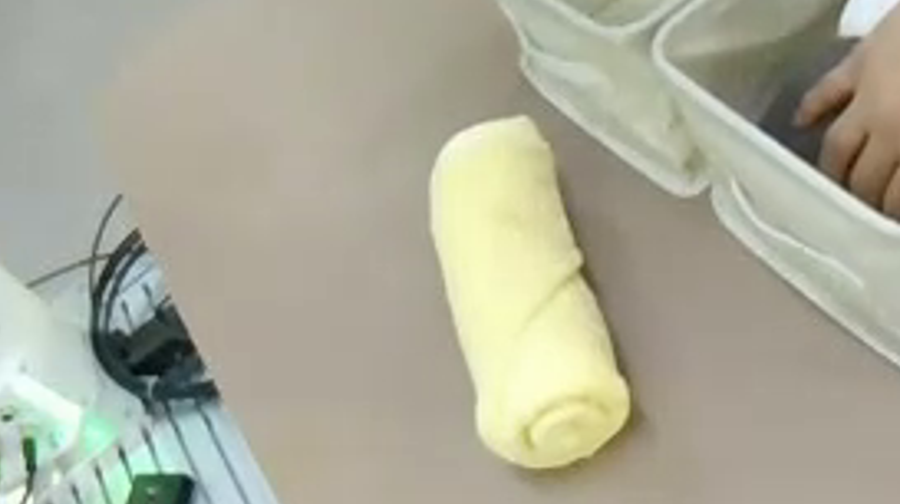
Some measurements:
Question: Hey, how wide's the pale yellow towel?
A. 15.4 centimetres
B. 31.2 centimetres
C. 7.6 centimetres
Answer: C

